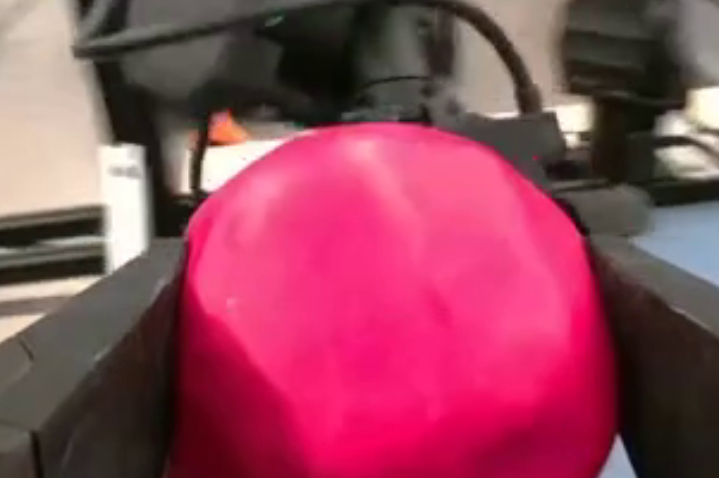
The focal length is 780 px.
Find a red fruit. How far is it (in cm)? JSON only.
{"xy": [395, 374], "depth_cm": 8.2}
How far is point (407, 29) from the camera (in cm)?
30.5
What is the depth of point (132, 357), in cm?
8.0
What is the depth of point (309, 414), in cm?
8.1
